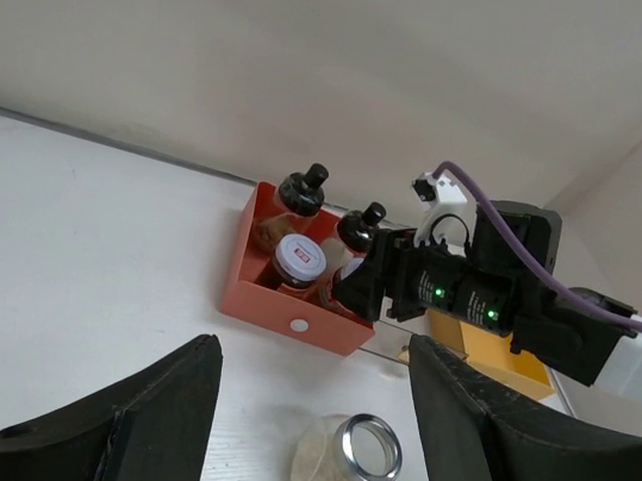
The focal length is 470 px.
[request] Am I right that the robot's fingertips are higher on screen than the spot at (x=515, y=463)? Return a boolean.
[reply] true
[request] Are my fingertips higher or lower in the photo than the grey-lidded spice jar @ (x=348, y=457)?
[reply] higher
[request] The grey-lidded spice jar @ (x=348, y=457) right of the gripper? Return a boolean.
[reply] true
